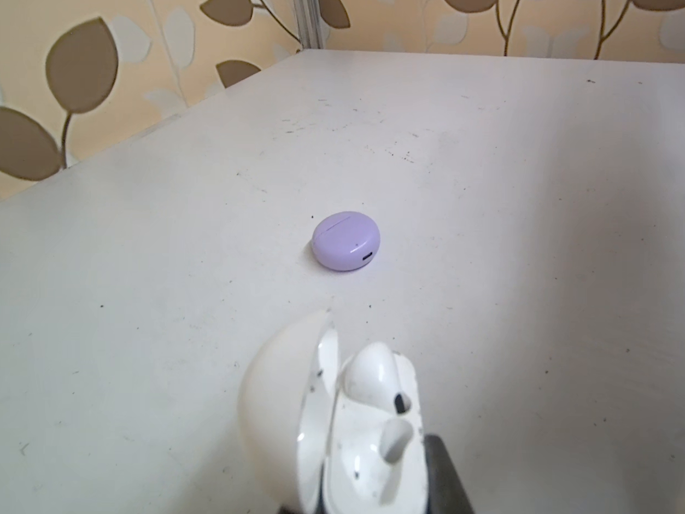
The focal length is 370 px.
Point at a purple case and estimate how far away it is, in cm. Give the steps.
Pixel: (346, 238)
Edges: (311, 241), (379, 241)
Size in pixels = 379 - 311 = 68 px
Physical size ≈ 4.8 cm
Depth = focal length * physical size / size in pixels = 370 * 4.8 / 68 = 26.1 cm
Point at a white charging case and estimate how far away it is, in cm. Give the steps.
Pixel: (328, 434)
Edges: (247, 455), (422, 437)
Size in pixels = sqrt((422 - 247)^2 + (455 - 437)^2) = 176 px
Physical size ≈ 3.4 cm
Depth = focal length * physical size / size in pixels = 370 * 3.4 / 176 = 7.1 cm
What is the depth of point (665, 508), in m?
0.144
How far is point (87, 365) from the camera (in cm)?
22.2
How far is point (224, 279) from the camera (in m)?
0.266
